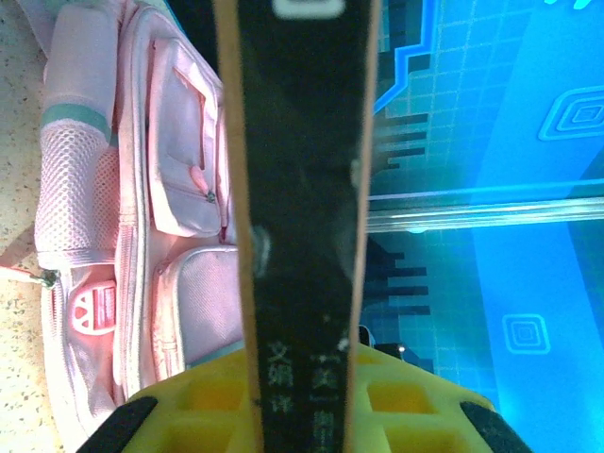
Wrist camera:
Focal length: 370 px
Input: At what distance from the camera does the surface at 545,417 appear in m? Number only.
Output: 0.640
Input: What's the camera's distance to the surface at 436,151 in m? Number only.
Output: 0.664
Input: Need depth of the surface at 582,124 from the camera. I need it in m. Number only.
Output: 0.581
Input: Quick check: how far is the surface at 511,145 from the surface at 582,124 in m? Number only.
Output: 0.102
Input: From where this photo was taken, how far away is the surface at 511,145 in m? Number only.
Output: 0.637
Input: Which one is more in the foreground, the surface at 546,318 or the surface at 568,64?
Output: surface at 568,64
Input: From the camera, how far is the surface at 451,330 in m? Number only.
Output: 0.746
